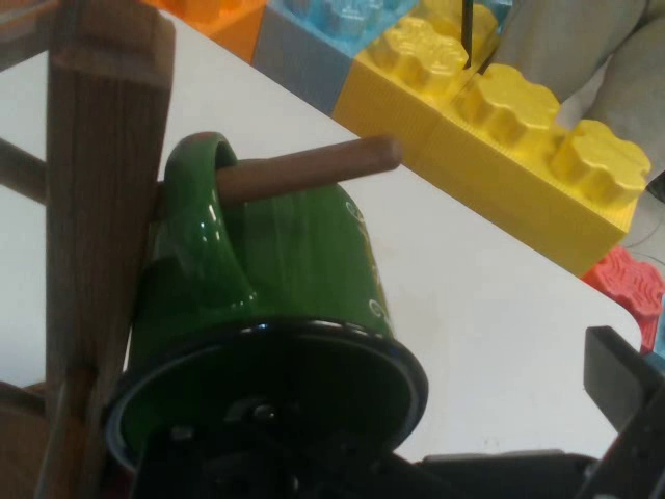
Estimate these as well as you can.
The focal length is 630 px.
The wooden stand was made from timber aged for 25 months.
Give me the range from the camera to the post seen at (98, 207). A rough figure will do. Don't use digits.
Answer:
five inches
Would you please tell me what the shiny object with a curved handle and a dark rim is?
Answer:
It is a mug.
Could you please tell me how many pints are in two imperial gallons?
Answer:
16 pints
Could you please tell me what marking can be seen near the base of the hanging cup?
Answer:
Small pale swirls
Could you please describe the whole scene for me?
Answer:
A green mug hangs by its handle from a wooden peg on an upright wooden stand, above a white surface. Large toy-style blocks in yellow, blue, orange and red line the edge of the surface. Dark gripper parts are visible along the bottom and right of the photo.
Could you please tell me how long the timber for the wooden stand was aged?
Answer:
The timber was aged for 25 months.
